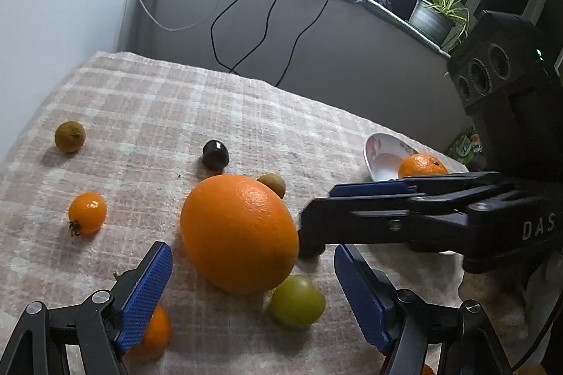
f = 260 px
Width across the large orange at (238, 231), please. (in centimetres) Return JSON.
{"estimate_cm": 5.9}
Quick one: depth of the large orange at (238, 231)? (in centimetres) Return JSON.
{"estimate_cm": 11.9}
